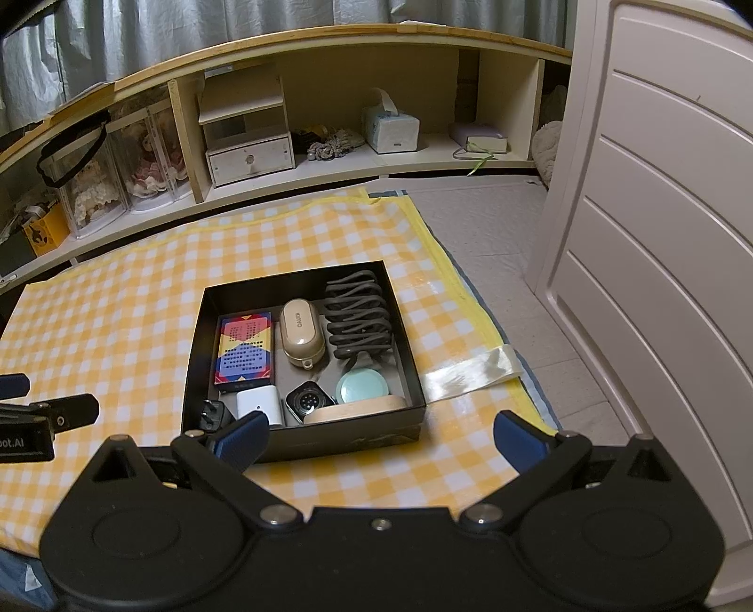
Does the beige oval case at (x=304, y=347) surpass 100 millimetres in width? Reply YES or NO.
NO.

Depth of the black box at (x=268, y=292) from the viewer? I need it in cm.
It's 37.3 centimetres away.

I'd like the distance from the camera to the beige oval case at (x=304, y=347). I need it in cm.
Roughly 33.7 centimetres.

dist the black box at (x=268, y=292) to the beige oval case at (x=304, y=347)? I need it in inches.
About 3.4 inches, straight-line.

